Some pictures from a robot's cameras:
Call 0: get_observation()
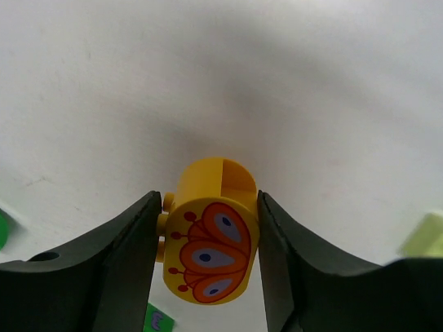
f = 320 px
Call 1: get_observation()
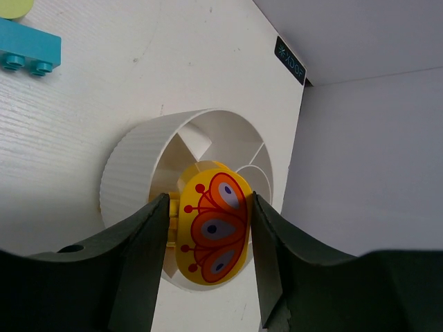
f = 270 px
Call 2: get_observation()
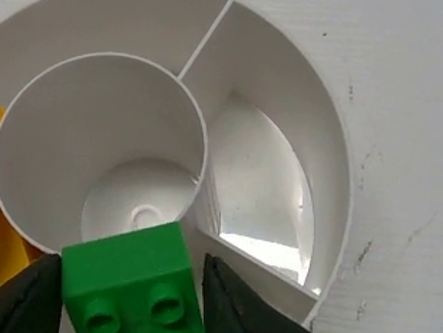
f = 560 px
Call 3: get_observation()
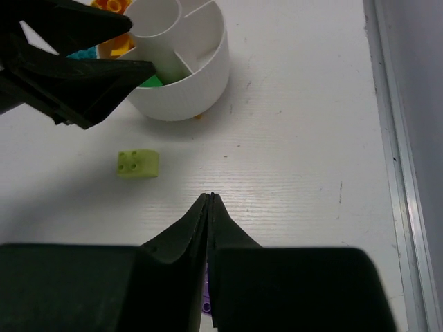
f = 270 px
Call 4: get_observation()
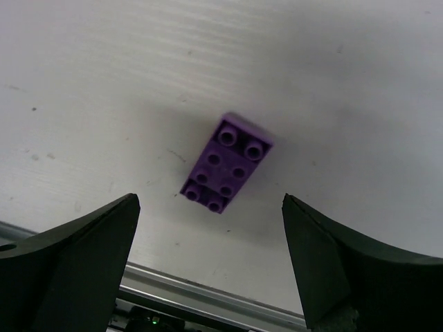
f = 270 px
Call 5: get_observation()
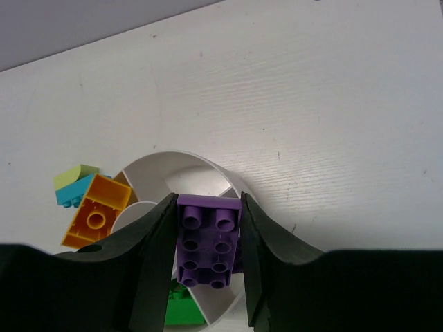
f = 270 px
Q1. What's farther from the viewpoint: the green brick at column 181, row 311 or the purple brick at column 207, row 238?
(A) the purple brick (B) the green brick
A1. B

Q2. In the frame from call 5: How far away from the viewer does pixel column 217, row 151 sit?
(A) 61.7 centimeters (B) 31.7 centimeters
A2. B

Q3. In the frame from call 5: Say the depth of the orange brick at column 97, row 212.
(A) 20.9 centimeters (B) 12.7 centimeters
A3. A

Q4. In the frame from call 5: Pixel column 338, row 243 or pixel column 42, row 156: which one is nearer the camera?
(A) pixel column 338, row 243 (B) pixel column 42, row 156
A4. A

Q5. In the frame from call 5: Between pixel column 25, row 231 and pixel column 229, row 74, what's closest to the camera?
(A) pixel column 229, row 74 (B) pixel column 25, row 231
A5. A

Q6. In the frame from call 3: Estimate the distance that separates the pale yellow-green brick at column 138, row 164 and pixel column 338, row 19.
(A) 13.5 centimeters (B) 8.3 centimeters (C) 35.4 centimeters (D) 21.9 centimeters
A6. C

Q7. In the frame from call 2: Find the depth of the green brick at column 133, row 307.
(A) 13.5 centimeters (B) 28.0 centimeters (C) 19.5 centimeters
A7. A

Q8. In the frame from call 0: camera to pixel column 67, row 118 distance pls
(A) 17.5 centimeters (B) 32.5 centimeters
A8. A

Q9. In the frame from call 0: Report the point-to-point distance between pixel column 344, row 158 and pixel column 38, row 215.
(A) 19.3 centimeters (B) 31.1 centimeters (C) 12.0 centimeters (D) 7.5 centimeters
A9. A

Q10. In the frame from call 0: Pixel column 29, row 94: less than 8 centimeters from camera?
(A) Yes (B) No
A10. B

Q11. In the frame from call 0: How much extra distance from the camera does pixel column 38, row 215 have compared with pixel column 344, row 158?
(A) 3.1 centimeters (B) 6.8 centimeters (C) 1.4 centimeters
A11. A

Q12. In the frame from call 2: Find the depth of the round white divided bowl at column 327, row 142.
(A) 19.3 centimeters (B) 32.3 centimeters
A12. A

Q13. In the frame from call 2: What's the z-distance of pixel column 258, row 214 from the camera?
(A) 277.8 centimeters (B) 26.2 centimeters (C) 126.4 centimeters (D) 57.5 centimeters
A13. B

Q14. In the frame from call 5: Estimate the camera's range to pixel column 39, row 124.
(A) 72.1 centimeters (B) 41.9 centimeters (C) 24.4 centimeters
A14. B

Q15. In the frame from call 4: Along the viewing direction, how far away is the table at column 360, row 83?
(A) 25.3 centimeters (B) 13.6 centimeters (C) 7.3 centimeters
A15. B

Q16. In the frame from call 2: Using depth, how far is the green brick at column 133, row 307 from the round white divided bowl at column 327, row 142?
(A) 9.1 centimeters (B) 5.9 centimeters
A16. A

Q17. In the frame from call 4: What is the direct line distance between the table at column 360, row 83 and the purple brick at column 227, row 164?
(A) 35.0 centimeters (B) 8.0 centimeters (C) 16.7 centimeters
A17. B

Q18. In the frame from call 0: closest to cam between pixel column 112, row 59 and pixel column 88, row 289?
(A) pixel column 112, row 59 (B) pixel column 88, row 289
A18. B

